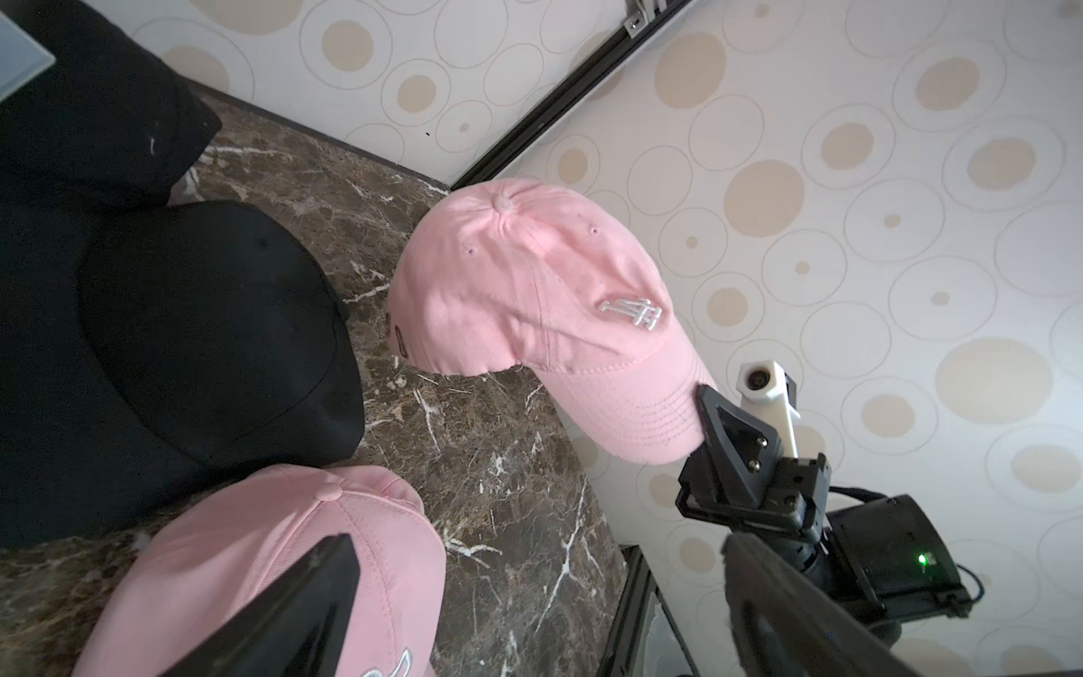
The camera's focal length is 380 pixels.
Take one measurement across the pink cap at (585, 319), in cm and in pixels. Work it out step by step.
Physical span: about 23.4 cm
Endpoints: (408, 241), (708, 373)
Span in pixels = sqrt((708 - 408)^2 + (373 - 241)^2) = 328 px
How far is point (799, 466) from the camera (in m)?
0.28
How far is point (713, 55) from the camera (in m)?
0.58
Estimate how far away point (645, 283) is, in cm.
24.2
